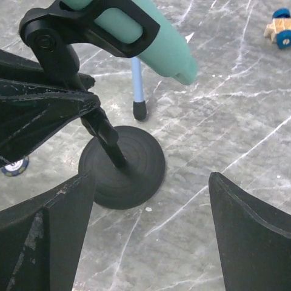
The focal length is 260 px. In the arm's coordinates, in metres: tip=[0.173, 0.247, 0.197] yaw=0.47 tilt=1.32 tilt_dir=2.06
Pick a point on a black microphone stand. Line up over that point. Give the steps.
Black microphone stand: pixel (126, 172)
Spot straight below the gripper: (170, 227)
Gap right in the picture ≈ -0.054 m
Gap up in the picture ≈ 0.066 m
Picture right, in the arm's axes = (cos(yaw), sin(yaw)) = (cos(0.47), sin(0.47)) = (0.892, 0.453)
Picture up, in the arm's axes = (-sin(yaw), cos(yaw)) = (-0.453, 0.892)
Move = gap right × picture right + gap up × picture up = -0.054 × (0.892, 0.453) + 0.066 × (-0.453, 0.892) = (-0.078, 0.034) m
New position = tip + move = (0.173, 0.247) + (-0.078, 0.034) = (0.095, 0.281) m
Length of the move = √((-0.078)² + 0.034²) = 0.085 m
Lined up before moving (within 0.02 m)? 0.085 ≥ 0.02, so no
